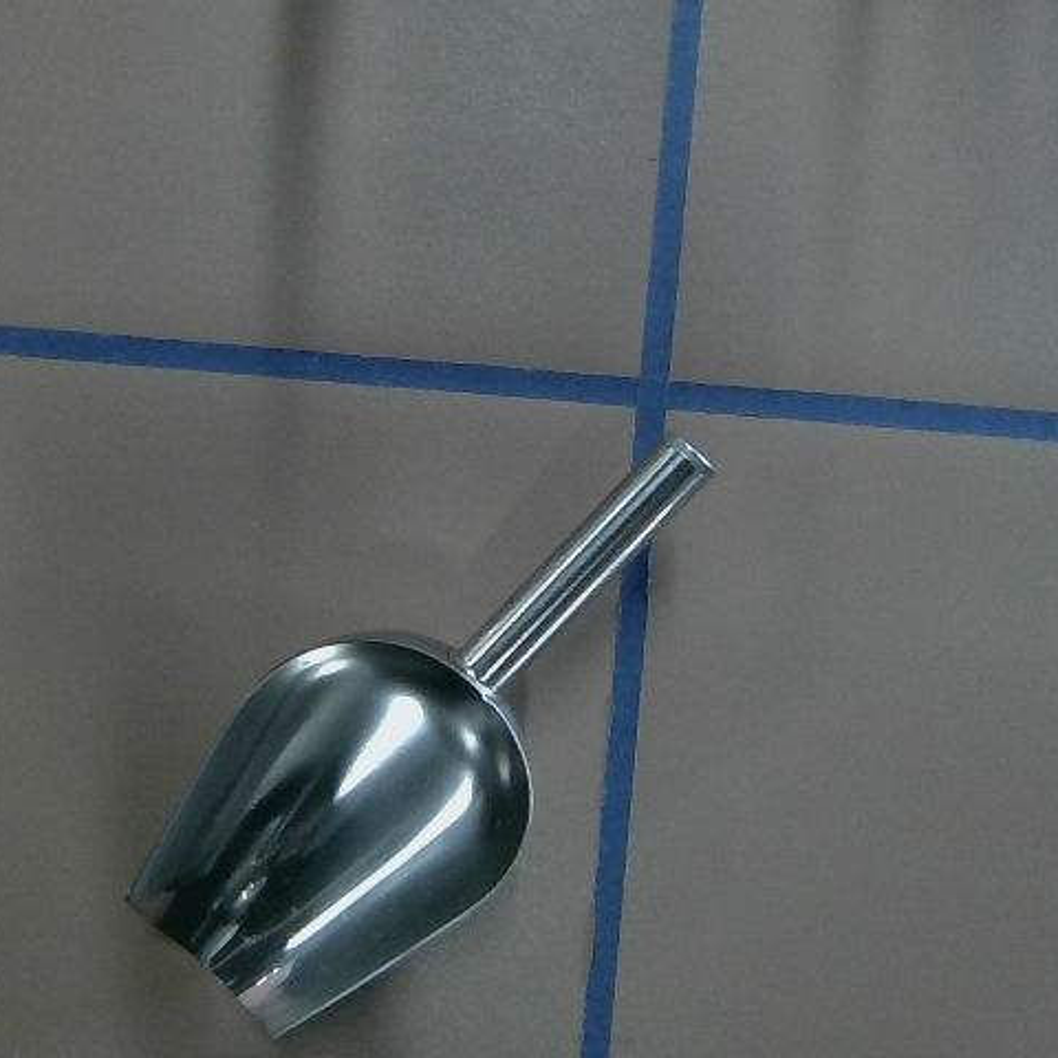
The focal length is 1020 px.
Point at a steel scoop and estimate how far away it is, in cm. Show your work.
Position in the image: (355, 814)
Endpoints: (208, 966), (691, 448)
Size in the image = sqrt((691 - 208)^2 + (966 - 448)^2) = 708 px
Physical size ≈ 23.1 cm
Distance = focal length * physical size / size in the image = 1020 * 23.1 / 708 = 33.3 cm
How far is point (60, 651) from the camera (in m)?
0.353
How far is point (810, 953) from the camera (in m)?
0.355
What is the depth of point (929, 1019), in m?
0.355
